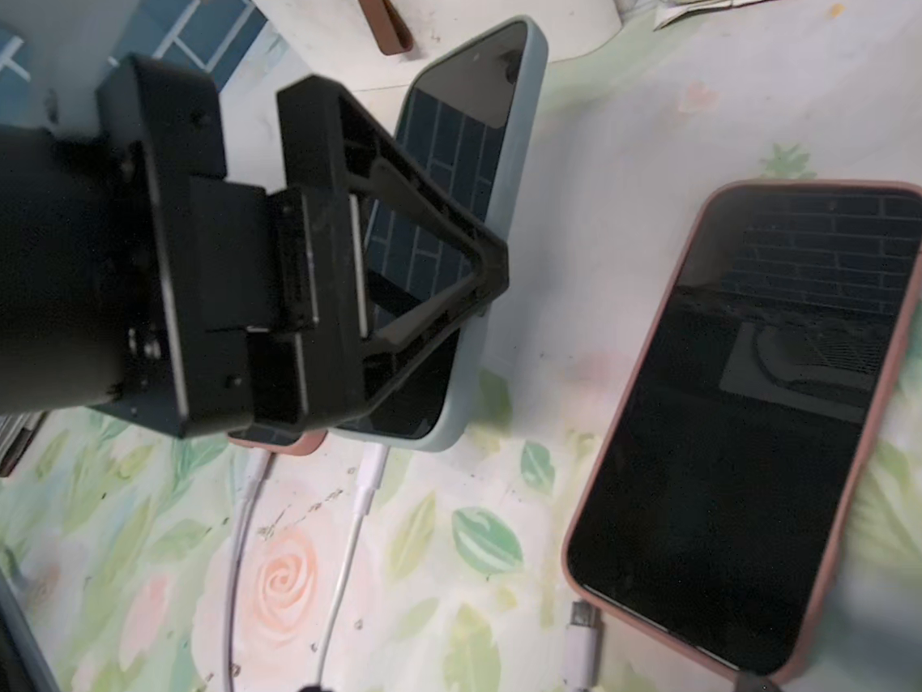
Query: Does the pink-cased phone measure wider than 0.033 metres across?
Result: yes
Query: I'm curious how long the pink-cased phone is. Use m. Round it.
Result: around 0.15 metres
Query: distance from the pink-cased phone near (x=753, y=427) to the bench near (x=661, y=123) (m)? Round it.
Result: around 0.15 metres
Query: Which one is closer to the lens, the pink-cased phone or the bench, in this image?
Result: the pink-cased phone
